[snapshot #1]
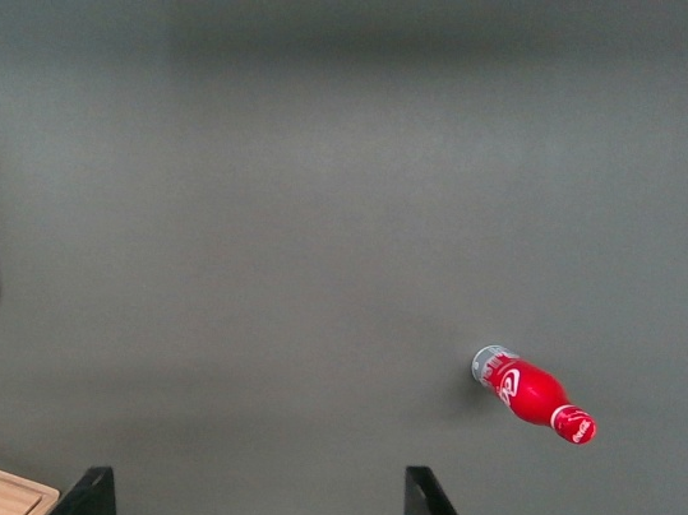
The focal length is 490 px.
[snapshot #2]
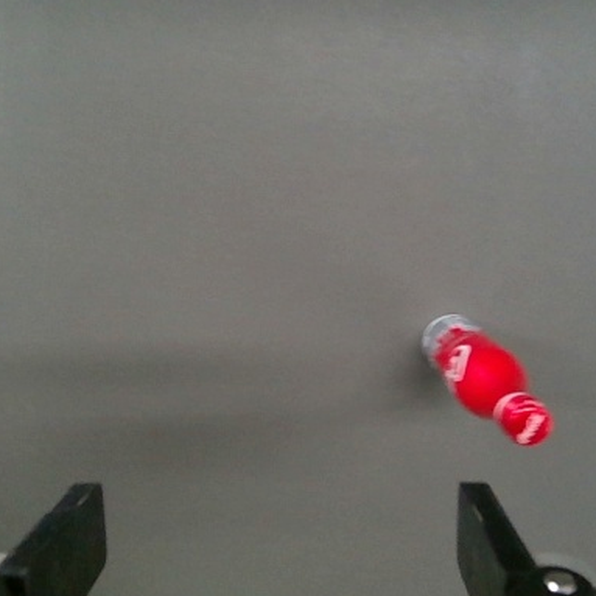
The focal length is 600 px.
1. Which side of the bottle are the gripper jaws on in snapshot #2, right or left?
left
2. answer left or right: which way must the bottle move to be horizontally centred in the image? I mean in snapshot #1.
left
